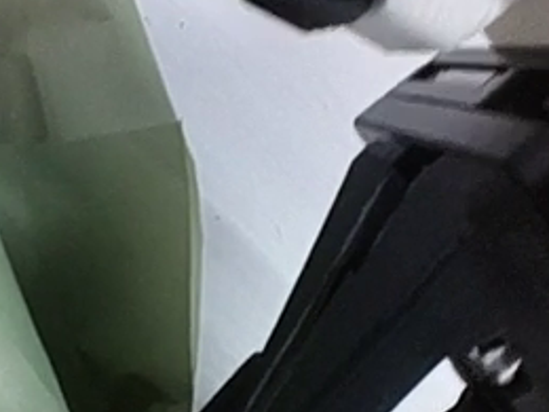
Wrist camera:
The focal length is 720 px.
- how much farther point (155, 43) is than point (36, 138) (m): 0.066
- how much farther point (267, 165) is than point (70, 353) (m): 0.087
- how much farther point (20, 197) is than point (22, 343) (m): 0.052
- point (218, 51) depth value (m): 0.253
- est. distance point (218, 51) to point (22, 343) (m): 0.160
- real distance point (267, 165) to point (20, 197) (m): 0.099
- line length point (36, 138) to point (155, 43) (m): 0.079
